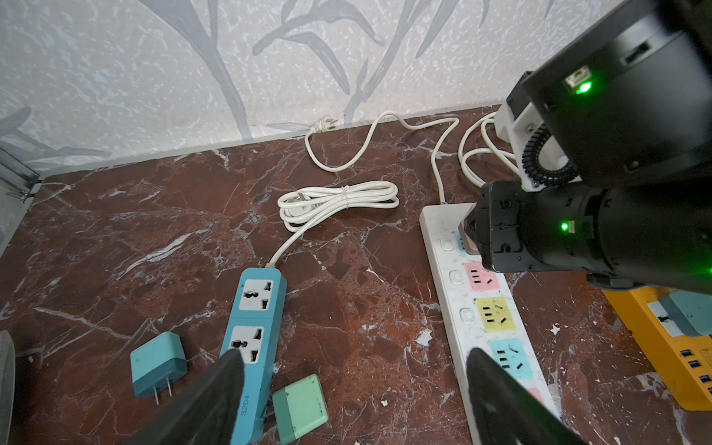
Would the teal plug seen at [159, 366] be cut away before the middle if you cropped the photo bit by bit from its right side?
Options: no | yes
no
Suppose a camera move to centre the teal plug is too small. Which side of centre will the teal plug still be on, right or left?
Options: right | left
left
